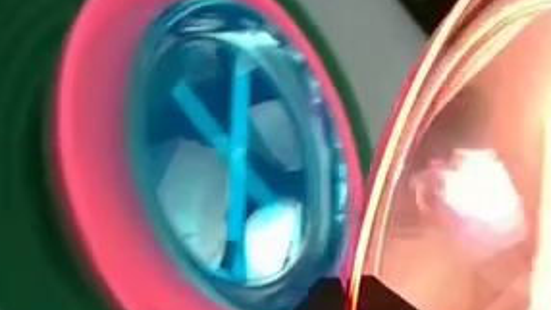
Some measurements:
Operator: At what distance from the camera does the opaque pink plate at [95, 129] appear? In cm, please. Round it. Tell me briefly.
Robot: The distance from the camera to the opaque pink plate at [95, 129] is 22 cm.
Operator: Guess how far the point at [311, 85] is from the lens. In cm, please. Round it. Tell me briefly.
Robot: Seen from the camera, the point at [311, 85] lies at a depth of 34 cm.
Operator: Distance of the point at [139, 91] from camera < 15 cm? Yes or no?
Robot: No
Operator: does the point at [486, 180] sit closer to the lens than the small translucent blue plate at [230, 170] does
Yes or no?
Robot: Yes
